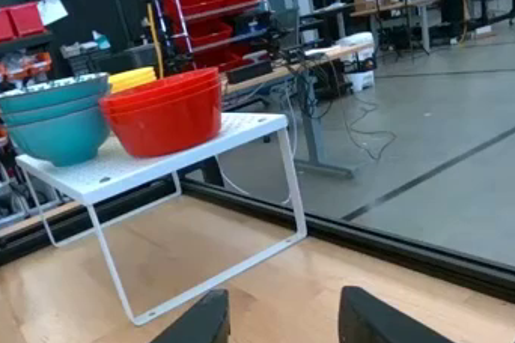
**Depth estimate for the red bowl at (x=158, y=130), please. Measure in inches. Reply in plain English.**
The red bowl at (x=158, y=130) has a depth from the camera of 17 inches.

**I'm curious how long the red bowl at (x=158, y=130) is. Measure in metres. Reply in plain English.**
The length of the red bowl at (x=158, y=130) is about 0.10 metres.

